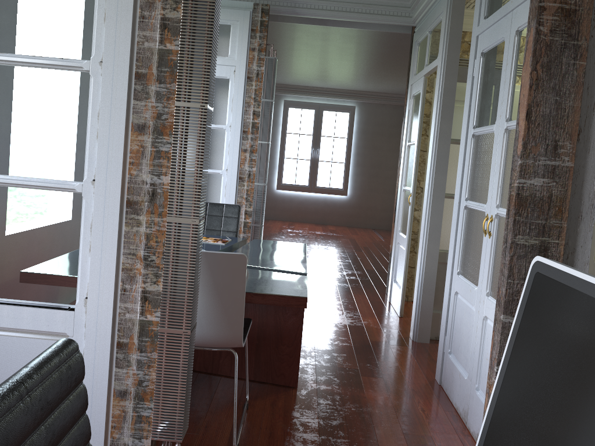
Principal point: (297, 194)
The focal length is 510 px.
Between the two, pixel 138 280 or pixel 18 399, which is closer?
pixel 18 399

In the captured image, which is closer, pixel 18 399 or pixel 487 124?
pixel 18 399

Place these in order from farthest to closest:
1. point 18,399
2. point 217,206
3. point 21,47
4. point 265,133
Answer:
point 265,133 > point 217,206 > point 21,47 > point 18,399

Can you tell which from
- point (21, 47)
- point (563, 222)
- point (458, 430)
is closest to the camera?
point (563, 222)

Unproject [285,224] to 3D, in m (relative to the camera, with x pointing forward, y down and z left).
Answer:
(10.90, 0.64, 0.25)

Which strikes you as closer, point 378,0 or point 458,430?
point 458,430

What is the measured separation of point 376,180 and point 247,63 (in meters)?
7.03

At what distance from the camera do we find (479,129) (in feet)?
9.67

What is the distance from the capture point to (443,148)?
3.95 metres

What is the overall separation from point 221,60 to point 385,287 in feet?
10.00

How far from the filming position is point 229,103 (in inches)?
193

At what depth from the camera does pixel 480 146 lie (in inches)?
116

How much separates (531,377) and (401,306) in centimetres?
414

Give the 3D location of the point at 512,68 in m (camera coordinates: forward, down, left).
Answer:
(2.56, -0.63, -1.07)

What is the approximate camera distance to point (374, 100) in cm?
1128

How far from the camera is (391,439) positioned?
2.54 m

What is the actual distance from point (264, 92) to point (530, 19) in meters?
3.37

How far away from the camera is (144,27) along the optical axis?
1.77 m

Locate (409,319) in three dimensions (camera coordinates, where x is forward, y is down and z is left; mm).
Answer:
(4648, 1134, -1016)

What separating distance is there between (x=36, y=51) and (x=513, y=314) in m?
1.88

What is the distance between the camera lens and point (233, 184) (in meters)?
4.93

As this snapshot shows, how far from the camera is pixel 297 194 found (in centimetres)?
1151

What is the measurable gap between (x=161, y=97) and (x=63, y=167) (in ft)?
1.46
